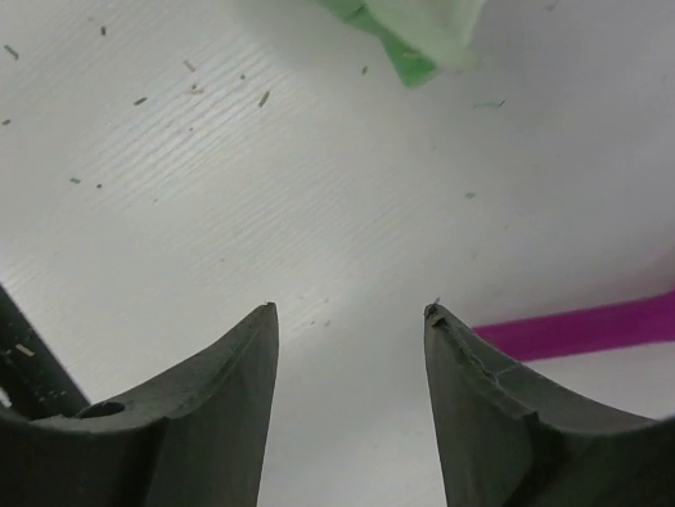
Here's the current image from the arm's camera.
**Question:** Estimate the distance between the camera and the spot at x=527, y=324. [inches] Roughly is fine. Answer in a sentence.
**Answer:** The distance from the camera to the spot at x=527, y=324 is 11 inches.

**Question:** In terms of depth, which comes first from the camera: the spot at x=631, y=372 or the spot at x=475, y=385? Answer in a sentence.
**Answer:** Comparing the spot at x=631, y=372 and the spot at x=475, y=385, the smaller distance from the camera belongs to the spot at x=475, y=385.

**Question:** Checking: how far is the spot at x=372, y=315 from my camera right now (inches)? Roughly is fine. Answer in a sentence.
**Answer:** The image puts the spot at x=372, y=315 at a depth of 12 inches.

**Question:** Give me the range from the camera to the spot at x=86, y=250. [inches] Roughly is fine. Answer in a sentence.
**Answer:** From where the picture was taken, the spot at x=86, y=250 is about 12 inches away.

**Question:** What's the camera's distance to the spot at x=333, y=80 (inches)? Roughly is fine. Answer in a sentence.
**Answer:** Along the camera's viewing axis, the spot at x=333, y=80 is 11 inches out.

